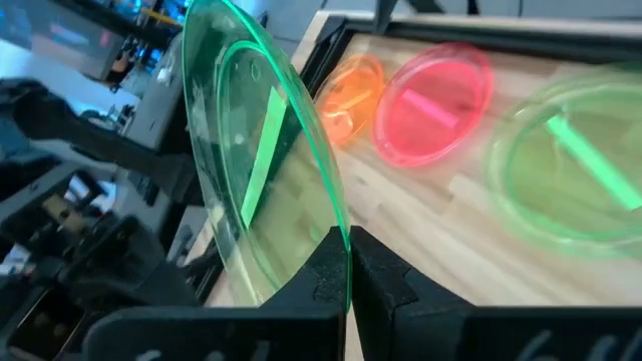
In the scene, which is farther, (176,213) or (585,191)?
(176,213)

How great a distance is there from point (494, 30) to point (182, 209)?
84.6 centimetres

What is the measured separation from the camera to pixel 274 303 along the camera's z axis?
0.059m

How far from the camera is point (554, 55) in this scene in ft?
0.999

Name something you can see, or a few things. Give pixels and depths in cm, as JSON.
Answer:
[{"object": "green plate", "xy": [263, 165], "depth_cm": 15.7}]

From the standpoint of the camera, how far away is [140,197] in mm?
1067

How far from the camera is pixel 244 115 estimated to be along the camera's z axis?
158 millimetres

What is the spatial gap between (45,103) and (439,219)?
56.9cm

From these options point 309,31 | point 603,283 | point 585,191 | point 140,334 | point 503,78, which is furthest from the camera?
point 309,31

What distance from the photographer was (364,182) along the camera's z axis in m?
0.446

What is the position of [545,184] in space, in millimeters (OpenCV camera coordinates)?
(199, 1, 282)

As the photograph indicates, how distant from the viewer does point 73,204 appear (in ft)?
0.706

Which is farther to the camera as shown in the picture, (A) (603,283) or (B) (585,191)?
(B) (585,191)

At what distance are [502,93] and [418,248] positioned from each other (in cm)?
18.5

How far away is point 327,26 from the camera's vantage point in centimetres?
62.2

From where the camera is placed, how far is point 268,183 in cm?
15.7

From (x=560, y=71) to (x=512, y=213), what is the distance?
5.54 inches

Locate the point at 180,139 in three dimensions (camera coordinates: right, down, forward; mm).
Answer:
(-378, -116, 886)
